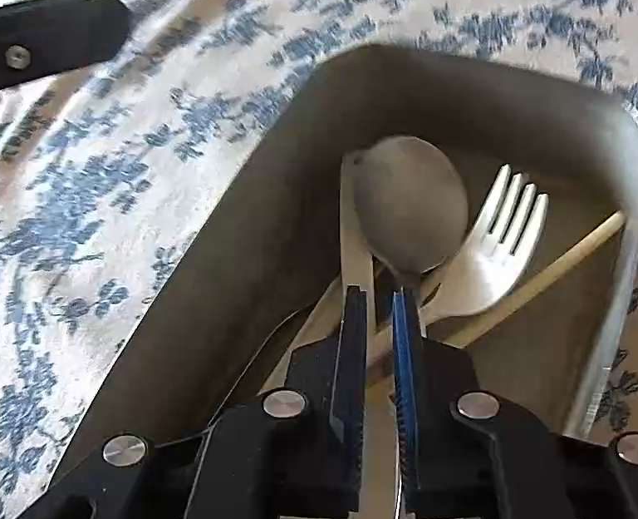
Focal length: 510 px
**Question:** From where this photo was taken, how far away is the point at 360,86 in cm? Tell me briefly.
**Answer:** Depth: 18.7 cm.

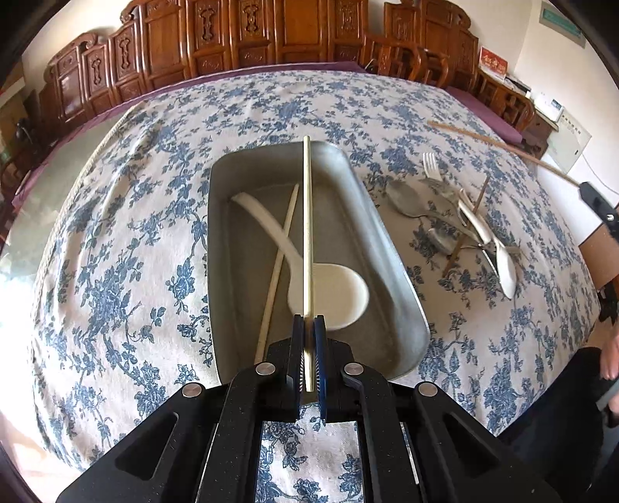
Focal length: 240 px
**Question:** From where this photo was taken, how far away is the point at 242,202 in cm? Tell me briefly.
**Answer:** Depth: 22.6 cm.

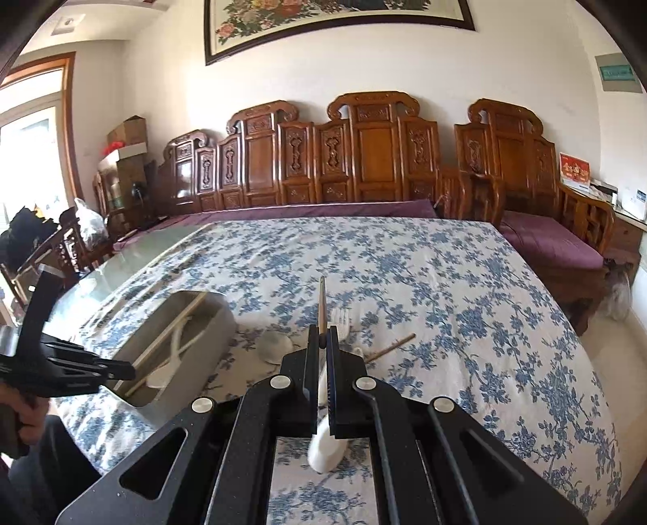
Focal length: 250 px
**Question:** From where this photo was taken, how far away is the point at 290,130 in cm? Tell me briefly.
**Answer:** Depth: 131.6 cm.

